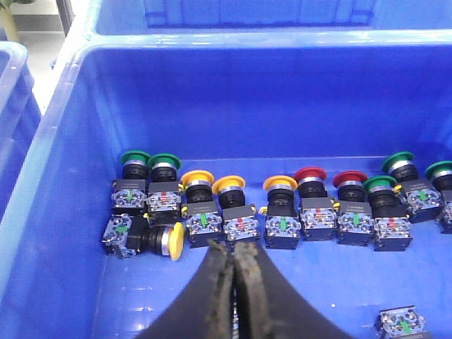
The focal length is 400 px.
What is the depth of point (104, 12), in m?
0.442
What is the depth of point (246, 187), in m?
0.473
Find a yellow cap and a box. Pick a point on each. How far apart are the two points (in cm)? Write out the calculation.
Yellow cap: pixel (229, 180), depth ≈ 43.7 cm
Box: pixel (123, 18), depth ≈ 50.6 cm
Difference across the image ≈ 24.1 cm
Depth difference = 50.6 - 43.7 = 6.9 cm
Total distance = √(difference across the image² + depth difference²) = √(24.1² + 6.9²) = 25.1 cm
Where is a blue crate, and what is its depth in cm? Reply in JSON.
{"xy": [5, 115], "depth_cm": 33.1}
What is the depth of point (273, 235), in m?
0.406
